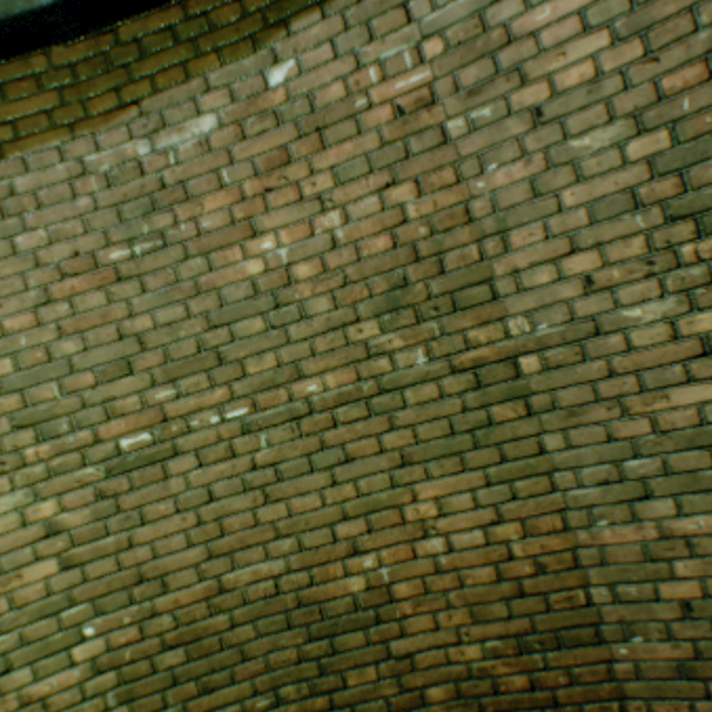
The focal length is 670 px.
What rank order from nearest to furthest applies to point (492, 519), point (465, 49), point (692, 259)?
point (692, 259) → point (465, 49) → point (492, 519)

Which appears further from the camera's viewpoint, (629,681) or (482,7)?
(629,681)

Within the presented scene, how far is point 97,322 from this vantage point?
3.26m

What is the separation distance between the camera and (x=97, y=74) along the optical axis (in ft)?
10.7

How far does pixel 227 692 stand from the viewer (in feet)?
11.0

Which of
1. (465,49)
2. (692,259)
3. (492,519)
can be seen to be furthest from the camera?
(492,519)

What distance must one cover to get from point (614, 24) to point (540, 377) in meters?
1.45

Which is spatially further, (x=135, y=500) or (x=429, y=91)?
(x=135, y=500)

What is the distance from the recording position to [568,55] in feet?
9.18

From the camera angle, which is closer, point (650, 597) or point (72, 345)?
point (650, 597)

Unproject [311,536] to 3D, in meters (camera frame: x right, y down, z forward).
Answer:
(-0.23, 0.91, 3.35)

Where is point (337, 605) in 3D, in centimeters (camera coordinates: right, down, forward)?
(-10, 126, 336)

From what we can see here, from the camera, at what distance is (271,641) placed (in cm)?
339

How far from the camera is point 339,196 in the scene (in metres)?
3.19

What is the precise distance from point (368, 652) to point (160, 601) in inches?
42.3

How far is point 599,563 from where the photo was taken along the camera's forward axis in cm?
310

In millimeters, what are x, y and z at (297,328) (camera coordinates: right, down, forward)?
(-298, -131, 3284)

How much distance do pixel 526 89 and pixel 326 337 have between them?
1.39 meters

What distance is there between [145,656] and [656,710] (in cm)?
241

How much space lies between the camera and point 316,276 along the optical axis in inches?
128

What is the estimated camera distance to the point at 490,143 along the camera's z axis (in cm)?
298

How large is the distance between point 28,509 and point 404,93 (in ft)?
8.74

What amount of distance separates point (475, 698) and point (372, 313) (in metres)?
1.95
